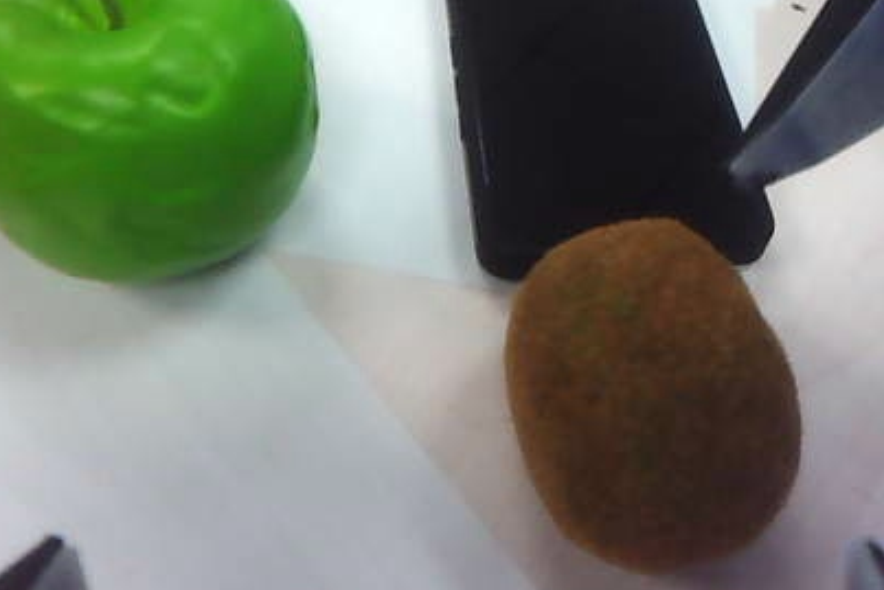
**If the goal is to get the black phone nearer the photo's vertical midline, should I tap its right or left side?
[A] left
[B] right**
B

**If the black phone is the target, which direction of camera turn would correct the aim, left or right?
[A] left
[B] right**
B

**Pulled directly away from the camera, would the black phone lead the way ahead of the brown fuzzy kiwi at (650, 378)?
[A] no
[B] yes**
B

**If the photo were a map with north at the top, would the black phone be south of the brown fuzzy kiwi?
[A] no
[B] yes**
A

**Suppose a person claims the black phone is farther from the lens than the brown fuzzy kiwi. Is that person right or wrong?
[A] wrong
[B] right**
B

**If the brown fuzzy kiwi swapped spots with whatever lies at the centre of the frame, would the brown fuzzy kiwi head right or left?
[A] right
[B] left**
B

